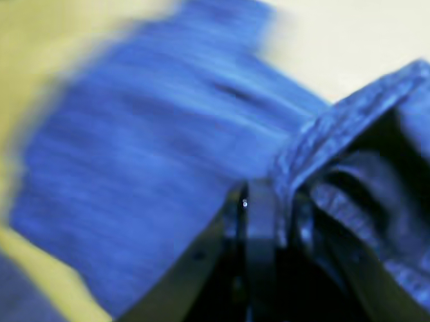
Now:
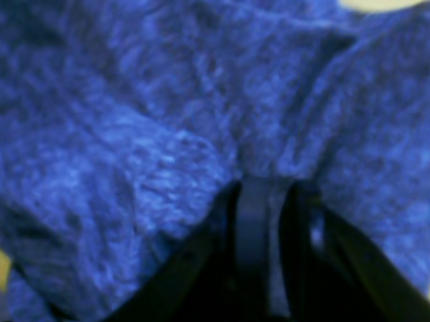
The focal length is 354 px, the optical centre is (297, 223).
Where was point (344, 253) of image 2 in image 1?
on the gripper
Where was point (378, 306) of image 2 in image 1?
on the gripper
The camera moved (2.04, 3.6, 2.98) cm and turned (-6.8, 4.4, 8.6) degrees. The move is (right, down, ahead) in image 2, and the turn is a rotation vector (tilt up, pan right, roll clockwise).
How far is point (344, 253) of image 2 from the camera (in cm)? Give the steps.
In image 1: it moves with the camera, so can't triangulate
Estimated depth ≈ 8.6 cm
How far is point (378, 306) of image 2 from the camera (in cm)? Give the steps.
In image 1: it moves with the camera, so can't triangulate
Estimated depth ≈ 6.8 cm
